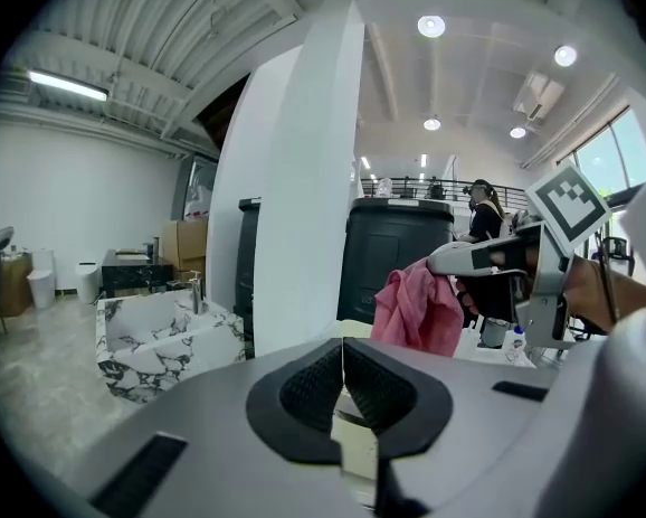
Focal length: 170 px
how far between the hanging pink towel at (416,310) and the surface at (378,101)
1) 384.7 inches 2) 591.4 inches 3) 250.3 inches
3)
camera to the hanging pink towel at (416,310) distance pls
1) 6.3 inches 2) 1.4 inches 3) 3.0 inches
1)
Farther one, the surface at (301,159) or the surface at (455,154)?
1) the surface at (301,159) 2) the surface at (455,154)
2)
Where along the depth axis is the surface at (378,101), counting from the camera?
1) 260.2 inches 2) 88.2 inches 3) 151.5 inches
3)
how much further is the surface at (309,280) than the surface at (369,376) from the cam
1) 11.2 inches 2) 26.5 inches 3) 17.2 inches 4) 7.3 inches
3)
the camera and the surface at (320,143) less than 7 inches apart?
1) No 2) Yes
1)
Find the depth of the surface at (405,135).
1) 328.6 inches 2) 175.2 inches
2)
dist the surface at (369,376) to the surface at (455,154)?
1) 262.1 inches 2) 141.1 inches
1)
